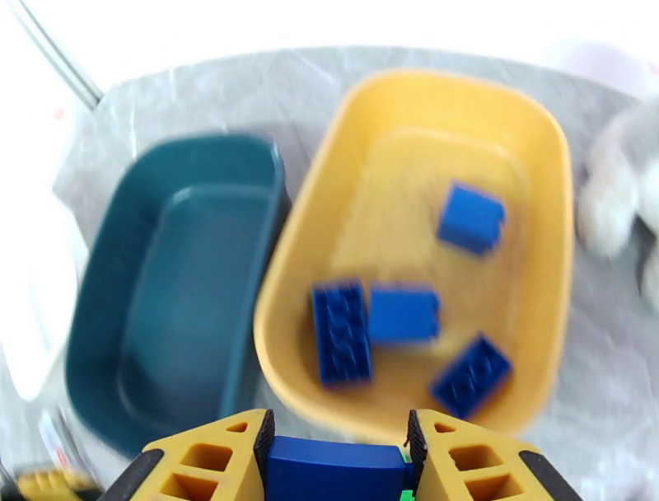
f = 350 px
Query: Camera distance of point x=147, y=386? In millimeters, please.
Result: 242 millimeters.
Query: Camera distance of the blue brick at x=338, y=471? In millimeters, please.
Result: 67 millimeters.
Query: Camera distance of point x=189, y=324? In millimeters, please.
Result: 256 millimeters.
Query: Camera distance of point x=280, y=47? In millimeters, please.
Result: 375 millimeters.
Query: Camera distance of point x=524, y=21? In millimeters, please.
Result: 254 millimeters.
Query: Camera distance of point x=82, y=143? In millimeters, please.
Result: 410 millimeters.
